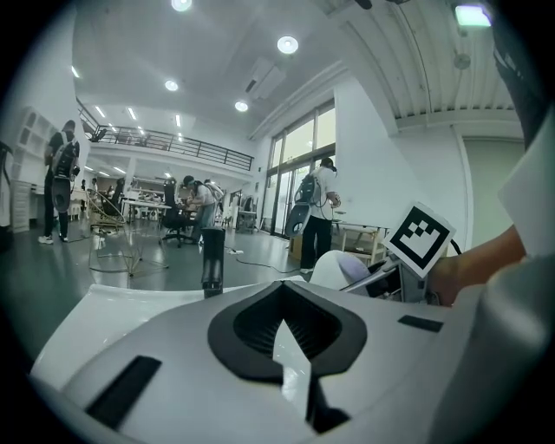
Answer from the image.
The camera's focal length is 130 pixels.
Query: Find the railed mezzanine. Give the pixel, then the depth in metres. If something is missing from the image, reply "n/a".
Result: 173,140, 3.96 m
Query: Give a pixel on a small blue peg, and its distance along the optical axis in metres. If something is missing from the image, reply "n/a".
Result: n/a
